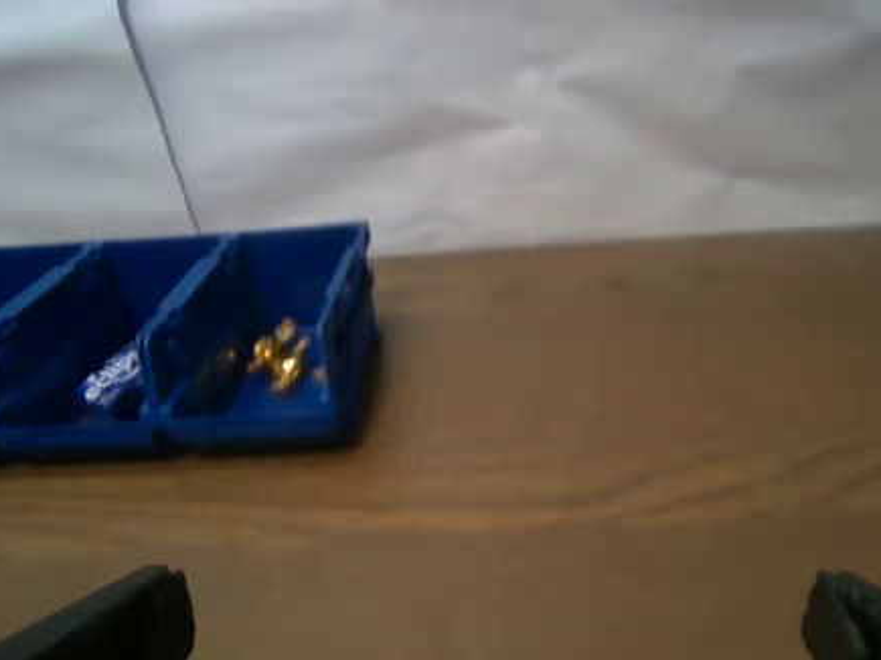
**Question:** How much reach is still needed along the approach axis to get level with the blue tray seen at (37, 306) in cm? Answer in JSON.
**Answer:** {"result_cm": 28.9}

**Question:** How big is the sideways gap from the hand to the blue tray seen at (37, 306), and which way in cm? Answer in JSON. Positive means right.
**Answer:** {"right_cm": -28.8}

